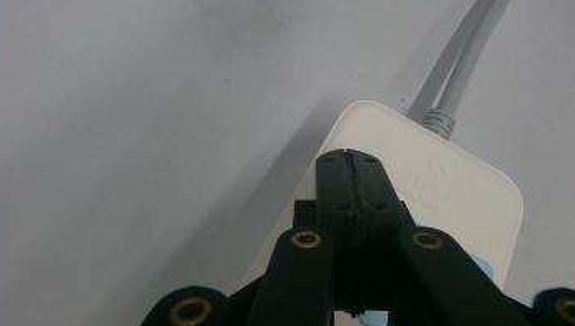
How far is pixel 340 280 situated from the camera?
8.0cm

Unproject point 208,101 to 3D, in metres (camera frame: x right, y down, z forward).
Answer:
(-0.032, -0.025, 0.149)

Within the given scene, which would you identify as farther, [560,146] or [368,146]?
[560,146]

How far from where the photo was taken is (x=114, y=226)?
0.425 feet

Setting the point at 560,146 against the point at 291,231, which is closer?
the point at 291,231

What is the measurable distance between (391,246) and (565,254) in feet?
0.391

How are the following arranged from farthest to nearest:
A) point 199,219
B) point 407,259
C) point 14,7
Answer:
1. point 14,7
2. point 199,219
3. point 407,259

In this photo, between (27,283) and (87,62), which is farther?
(87,62)

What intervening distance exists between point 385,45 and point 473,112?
2.05 inches

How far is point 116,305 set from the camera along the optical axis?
4.78 inches

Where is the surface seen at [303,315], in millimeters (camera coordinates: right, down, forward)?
(2, 23, 54)

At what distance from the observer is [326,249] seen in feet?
0.227

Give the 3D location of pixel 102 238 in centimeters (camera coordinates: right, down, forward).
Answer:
(-6.3, 2.6, 12.8)

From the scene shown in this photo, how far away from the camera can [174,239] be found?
0.427ft

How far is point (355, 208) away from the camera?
78 mm

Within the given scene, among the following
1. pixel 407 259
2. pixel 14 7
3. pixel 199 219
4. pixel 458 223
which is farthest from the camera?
pixel 14 7

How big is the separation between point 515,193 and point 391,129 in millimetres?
47

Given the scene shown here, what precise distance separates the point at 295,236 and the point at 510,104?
147 millimetres

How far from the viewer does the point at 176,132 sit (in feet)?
0.470

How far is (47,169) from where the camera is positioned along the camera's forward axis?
0.133m

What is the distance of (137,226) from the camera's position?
13.0 centimetres

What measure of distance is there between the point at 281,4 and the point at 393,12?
0.056 metres

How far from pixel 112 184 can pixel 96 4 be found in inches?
3.22
